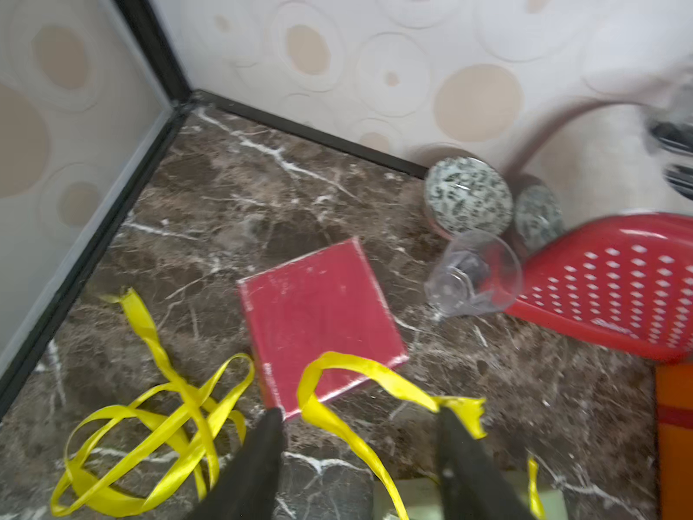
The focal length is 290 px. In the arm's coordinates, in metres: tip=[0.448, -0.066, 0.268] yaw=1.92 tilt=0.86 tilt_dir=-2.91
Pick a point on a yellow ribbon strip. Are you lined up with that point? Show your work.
Yellow ribbon strip: pixel (102, 497)
Spot straight below the gripper: (329, 399)
Error right in the picture ≈ -0.207 m
Error up in the picture ≈ -0.081 m
Picture right, in the arm's axes = (cos(yaw), sin(yaw)) = (cos(1.92), sin(1.92)) = (-0.342, 0.940)
Picture up, in the arm's axes = (-sin(yaw), cos(yaw)) = (-0.940, -0.342)
Move = error right × picture right + error up × picture up = -0.207 × (-0.342, 0.940) + (-0.081) × (-0.940, -0.342) = (0.147, -0.167) m
New position = tip + move = (0.448, -0.066) + (0.147, -0.167) = (0.595, -0.233) m
Length of the move = √(0.147² + (-0.167)²) = 0.222 m
Lined up (within 0.02 m)? 0.222 ≥ 0.02, so no
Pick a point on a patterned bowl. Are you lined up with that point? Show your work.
Patterned bowl: pixel (469, 201)
Spot straight below the gripper: (329, 399)
Error right in the picture ≈ 0.195 m
Error up in the picture ≈ 0.240 m
Picture right, in the arm's axes = (cos(yaw), sin(yaw)) = (cos(1.92), sin(1.92)) = (-0.342, 0.940)
Picture up, in the arm's axes = (-sin(yaw), cos(yaw)) = (-0.940, -0.342)
Move = error right × picture right + error up × picture up = 0.195 × (-0.342, 0.940) + 0.240 × (-0.940, -0.342) = (-0.292, 0.101) m
New position = tip + move = (0.448, -0.066) + (-0.292, 0.101) = (0.156, 0.035) m
Length of the move = √((-0.292)² + 0.101²) = 0.309 m
Lined up (within 0.02 m)? 0.309 ≥ 0.02, so no
